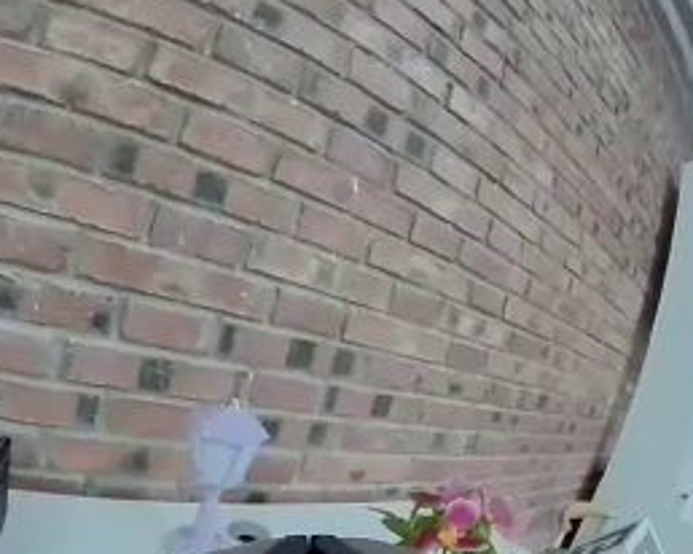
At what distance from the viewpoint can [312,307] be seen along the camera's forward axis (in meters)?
0.557

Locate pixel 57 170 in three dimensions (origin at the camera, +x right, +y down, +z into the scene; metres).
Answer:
(-0.301, -0.121, 0.366)

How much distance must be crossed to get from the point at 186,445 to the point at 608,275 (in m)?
1.161

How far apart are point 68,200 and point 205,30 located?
256mm

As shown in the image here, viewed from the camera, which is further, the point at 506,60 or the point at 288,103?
the point at 506,60

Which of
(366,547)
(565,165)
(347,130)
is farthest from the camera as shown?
(565,165)

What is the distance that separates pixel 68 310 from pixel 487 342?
71.9 cm

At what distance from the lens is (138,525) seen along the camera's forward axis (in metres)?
0.378

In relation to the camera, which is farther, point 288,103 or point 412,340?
point 412,340

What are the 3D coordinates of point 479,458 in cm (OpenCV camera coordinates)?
(30.4, 39.7, 83.1)

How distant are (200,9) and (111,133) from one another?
0.614ft

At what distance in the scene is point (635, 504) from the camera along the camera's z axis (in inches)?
41.49

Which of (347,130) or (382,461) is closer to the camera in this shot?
(347,130)

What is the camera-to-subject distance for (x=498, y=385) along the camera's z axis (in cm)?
83.0

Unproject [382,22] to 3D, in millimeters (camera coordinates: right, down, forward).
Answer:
(60, -384, 573)

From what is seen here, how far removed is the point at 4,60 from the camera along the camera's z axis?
12.56 inches

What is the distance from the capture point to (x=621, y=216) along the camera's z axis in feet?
3.585

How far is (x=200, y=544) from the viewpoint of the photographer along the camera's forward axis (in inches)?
13.86

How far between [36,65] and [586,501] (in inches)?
75.18

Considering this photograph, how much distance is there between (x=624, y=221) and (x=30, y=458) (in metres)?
1.463

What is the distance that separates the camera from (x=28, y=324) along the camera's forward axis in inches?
14.10

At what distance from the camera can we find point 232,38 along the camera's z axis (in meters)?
0.457

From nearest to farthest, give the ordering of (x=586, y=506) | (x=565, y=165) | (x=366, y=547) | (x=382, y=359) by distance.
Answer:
(x=366, y=547) < (x=382, y=359) < (x=565, y=165) < (x=586, y=506)
